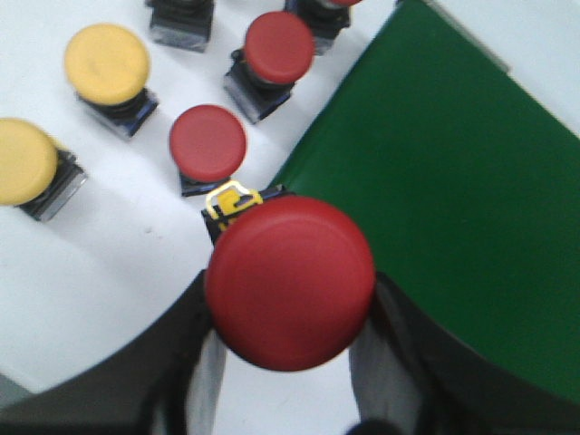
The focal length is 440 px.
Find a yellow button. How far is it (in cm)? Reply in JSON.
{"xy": [105, 56], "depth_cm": 21.1}
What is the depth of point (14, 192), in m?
0.19
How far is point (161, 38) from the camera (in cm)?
28.4
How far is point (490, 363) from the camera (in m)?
0.08
